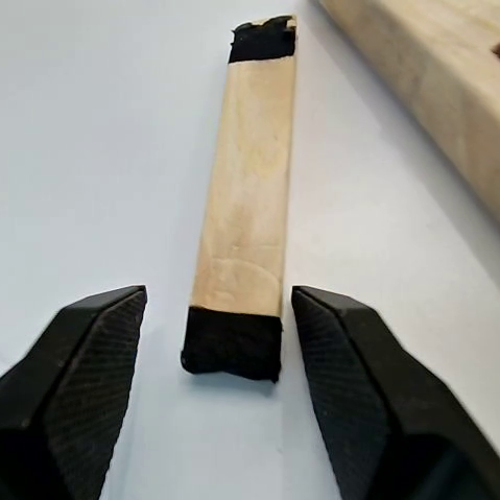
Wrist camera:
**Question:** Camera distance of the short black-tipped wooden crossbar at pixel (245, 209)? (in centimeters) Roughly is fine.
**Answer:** 10

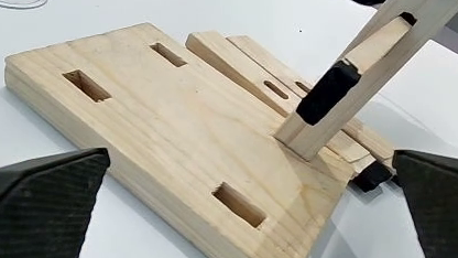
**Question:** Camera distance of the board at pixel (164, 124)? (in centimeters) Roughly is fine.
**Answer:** 23

